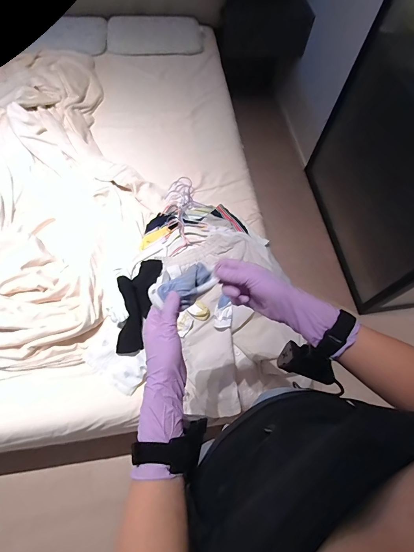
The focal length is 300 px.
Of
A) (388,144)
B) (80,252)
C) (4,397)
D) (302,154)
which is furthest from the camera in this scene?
(302,154)

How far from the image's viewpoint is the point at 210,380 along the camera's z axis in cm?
75.5

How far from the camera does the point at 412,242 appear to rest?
4.789 ft

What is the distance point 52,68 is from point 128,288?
1138mm

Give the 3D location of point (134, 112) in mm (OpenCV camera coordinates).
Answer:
(-325, -737, 1339)

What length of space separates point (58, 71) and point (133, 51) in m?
0.431

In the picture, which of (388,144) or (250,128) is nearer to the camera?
(388,144)

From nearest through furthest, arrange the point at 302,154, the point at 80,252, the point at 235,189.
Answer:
1. the point at 80,252
2. the point at 235,189
3. the point at 302,154

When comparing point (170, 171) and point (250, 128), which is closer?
point (170, 171)

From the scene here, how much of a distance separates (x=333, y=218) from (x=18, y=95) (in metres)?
1.587

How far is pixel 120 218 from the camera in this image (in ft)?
3.327

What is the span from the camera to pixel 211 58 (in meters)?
1.479

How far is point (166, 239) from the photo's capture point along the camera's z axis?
0.938 meters

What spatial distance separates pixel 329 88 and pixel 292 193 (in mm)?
700

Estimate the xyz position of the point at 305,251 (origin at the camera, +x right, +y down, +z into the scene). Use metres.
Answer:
(0.560, -0.139, 1.686)

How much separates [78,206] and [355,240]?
4.582ft

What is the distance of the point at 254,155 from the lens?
7.081ft

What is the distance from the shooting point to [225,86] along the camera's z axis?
55.89 inches

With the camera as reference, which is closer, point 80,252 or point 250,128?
point 80,252

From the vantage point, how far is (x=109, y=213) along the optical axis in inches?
39.87

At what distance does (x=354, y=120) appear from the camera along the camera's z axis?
1.425 m

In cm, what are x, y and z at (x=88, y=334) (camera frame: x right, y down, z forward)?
(-33.3, 16.5, 83.6)

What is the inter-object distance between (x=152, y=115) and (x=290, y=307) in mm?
1234
